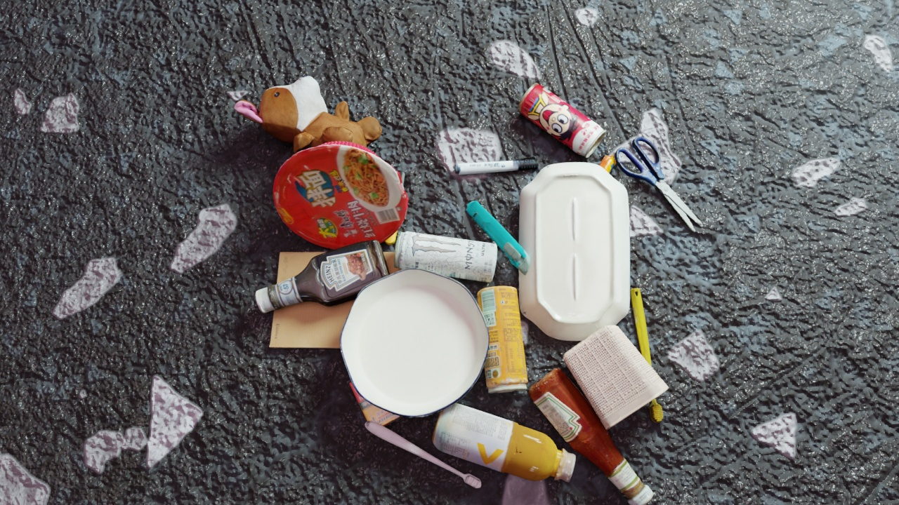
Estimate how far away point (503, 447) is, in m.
0.83
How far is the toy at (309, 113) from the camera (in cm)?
99.5
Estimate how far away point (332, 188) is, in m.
0.91
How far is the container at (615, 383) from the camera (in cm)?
86.6
